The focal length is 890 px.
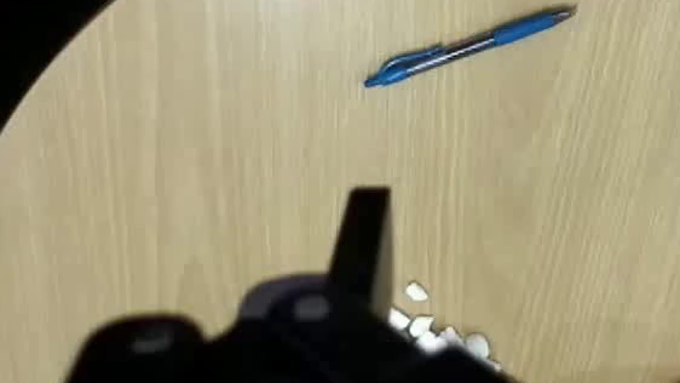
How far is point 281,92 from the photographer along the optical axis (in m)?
0.576

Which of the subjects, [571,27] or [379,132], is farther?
[379,132]

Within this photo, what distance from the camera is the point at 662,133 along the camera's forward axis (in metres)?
0.581

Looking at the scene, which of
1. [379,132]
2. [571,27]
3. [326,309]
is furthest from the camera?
[379,132]

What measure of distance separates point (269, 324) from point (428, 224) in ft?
1.709

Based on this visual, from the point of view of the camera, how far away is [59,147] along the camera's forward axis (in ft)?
1.992

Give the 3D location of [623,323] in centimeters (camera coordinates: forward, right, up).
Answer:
(68.1, 22.2, -10.3)

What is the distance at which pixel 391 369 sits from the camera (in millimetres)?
98

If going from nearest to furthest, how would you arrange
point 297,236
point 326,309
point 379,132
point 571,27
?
1. point 326,309
2. point 571,27
3. point 379,132
4. point 297,236

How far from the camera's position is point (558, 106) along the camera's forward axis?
1.879 ft

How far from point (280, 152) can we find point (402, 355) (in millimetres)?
504

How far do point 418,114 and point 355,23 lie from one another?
7.7 cm

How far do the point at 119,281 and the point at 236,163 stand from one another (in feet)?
0.445

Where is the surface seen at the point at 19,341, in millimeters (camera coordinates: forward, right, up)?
(705, -232, -108)

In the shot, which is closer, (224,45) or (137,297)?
(224,45)

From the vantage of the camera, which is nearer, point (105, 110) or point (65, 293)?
point (105, 110)

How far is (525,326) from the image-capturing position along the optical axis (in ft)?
2.253

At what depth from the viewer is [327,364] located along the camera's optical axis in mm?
107

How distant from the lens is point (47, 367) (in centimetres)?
72.1

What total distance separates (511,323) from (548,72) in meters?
0.219

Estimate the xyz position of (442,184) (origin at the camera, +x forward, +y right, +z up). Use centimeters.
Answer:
(61.2, 7.1, 0.5)

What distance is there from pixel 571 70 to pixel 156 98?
0.266m

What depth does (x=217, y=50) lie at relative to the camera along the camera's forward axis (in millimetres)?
561
